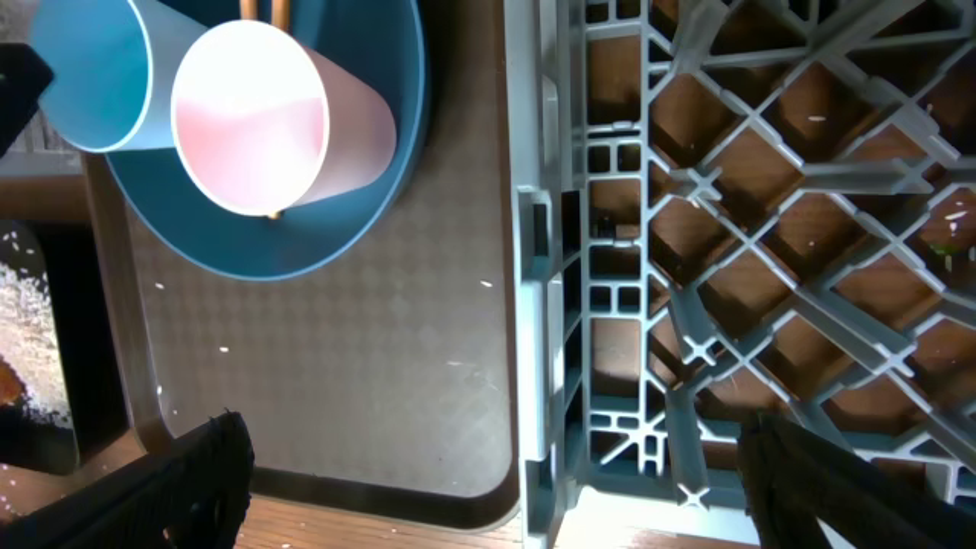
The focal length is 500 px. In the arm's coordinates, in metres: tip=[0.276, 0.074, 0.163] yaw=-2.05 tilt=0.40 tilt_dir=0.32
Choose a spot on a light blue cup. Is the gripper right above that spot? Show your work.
Light blue cup: at (113, 44)
Where the gripper would land: (551, 338)
Offset right in the picture ~ -0.226 m
Offset up in the picture ~ 0.120 m
Picture right, in the arm's axes = (cos(yaw), sin(yaw)) = (cos(-2.05), sin(-2.05)) = (-0.461, -0.887)
Picture up, in the arm's axes = (-sin(yaw), cos(yaw)) = (0.887, -0.461)
Move = offset right * picture right + offset up * picture up = -0.226 * (-0.461, -0.887) + 0.120 * (0.887, -0.461) = (0.211, 0.145) m
New position = tip + move = (0.276, 0.074) + (0.211, 0.145) = (0.487, 0.219) m
Length of the move = sqrt(0.211**2 + 0.145**2) = 0.256 m
Lined up (within 0.02 m)? 0.256 >= 0.02, so no
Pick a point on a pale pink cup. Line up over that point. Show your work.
Pale pink cup: at (282, 127)
Where the gripper would land: (551, 338)
Offset right in the picture ~ -0.148 m
Offset up in the picture ~ 0.082 m
Picture right, in the arm's axes = (cos(yaw), sin(yaw)) = (cos(-2.05), sin(-2.05)) = (-0.461, -0.887)
Picture up, in the arm's axes = (-sin(yaw), cos(yaw)) = (0.887, -0.461)
Move = offset right * picture right + offset up * picture up = -0.148 * (-0.461, -0.887) + 0.082 * (0.887, -0.461) = (0.141, 0.093) m
New position = tip + move = (0.276, 0.074) + (0.141, 0.093) = (0.417, 0.167) m
Length of the move = sqrt(0.141**2 + 0.093**2) = 0.169 m
Already lined up (within 0.02 m)? 0.169 >= 0.02, so no
